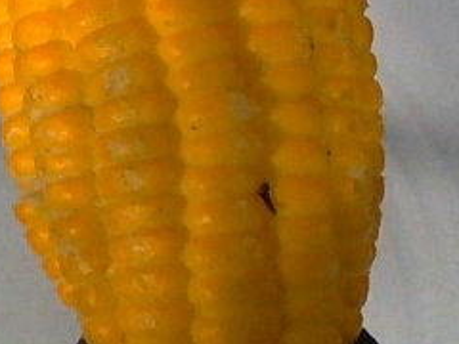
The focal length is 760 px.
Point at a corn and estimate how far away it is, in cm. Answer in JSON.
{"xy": [188, 94], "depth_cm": 7.6}
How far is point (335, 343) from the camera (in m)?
0.08
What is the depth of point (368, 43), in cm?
8.6
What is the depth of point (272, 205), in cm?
7.6
